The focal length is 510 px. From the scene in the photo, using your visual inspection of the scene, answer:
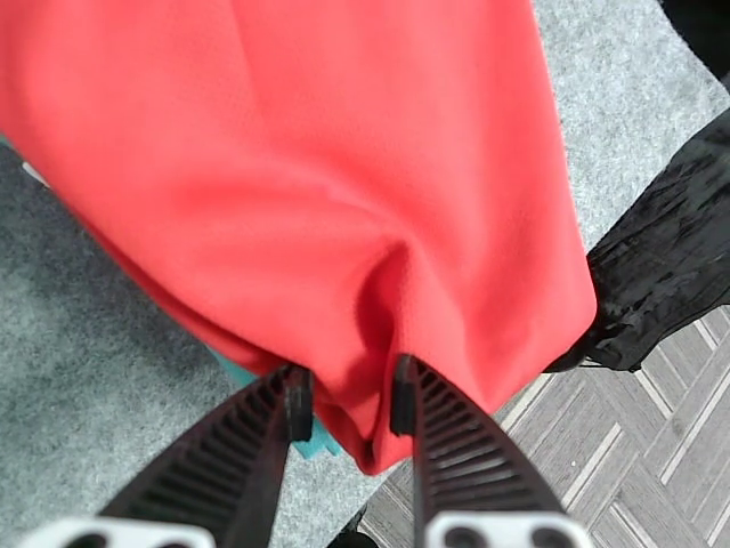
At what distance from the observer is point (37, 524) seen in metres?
0.179

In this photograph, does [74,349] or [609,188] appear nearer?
[74,349]

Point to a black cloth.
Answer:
(673, 263)

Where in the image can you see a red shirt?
(309, 170)

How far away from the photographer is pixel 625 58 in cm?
28.5

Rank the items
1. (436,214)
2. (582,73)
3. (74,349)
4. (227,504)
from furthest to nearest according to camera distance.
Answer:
(582,73) > (74,349) > (436,214) > (227,504)

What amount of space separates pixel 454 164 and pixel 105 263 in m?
0.130

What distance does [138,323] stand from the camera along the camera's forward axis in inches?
7.62

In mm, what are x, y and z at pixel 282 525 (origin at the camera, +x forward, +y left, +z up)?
(210, 37, -102)

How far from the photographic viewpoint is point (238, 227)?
0.130 m

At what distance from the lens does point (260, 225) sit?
132 mm

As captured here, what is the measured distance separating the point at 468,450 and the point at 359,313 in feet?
0.195

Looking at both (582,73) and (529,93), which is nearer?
(529,93)

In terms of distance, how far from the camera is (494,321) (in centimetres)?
16.6

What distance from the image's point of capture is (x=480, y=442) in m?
0.095

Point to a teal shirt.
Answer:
(311, 444)

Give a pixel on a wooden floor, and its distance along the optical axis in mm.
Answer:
(638, 456), 1208 mm

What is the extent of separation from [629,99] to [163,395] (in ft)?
0.910

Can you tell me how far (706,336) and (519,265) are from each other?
4.576 feet

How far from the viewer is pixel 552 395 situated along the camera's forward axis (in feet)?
3.697

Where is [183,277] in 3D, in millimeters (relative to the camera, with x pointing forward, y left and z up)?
(124, 46, -1)
